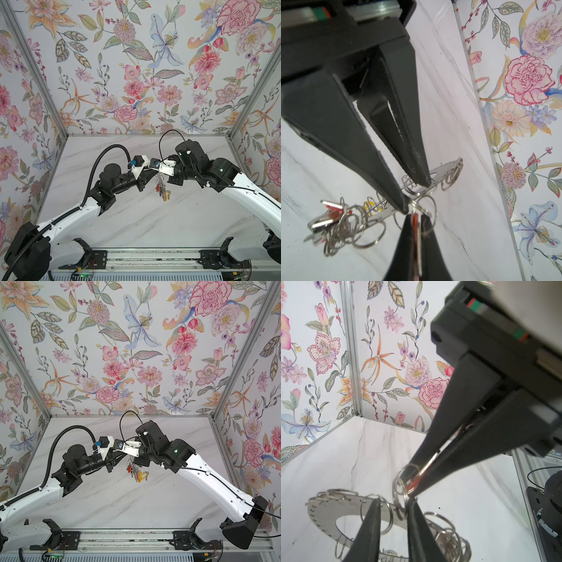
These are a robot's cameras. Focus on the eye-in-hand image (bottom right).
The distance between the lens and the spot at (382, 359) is 27.8 inches.
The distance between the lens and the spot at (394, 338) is 25.8 inches.
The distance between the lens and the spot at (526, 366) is 2.9 inches.
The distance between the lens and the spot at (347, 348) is 27.7 inches.
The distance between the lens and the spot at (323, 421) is 26.0 inches.
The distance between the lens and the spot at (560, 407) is 2.8 inches.
